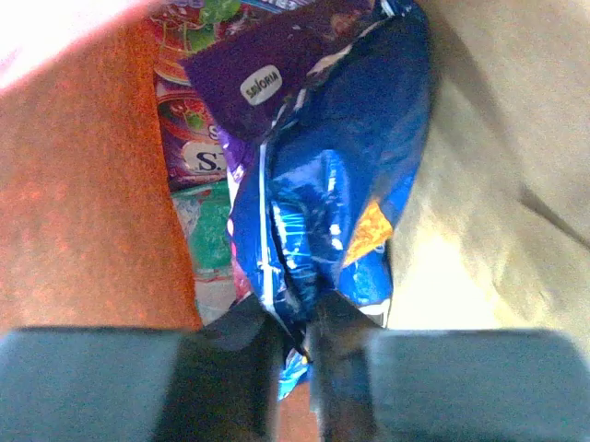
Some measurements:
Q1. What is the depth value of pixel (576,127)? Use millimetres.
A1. 100 mm

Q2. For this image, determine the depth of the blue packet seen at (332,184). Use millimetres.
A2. 100 mm

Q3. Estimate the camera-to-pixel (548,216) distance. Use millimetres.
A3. 113 mm

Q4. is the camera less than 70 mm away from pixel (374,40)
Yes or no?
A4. no

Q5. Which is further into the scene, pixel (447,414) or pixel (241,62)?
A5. pixel (241,62)

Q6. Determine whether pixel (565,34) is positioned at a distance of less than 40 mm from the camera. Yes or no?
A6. no

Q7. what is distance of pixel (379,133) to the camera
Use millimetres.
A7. 113 mm

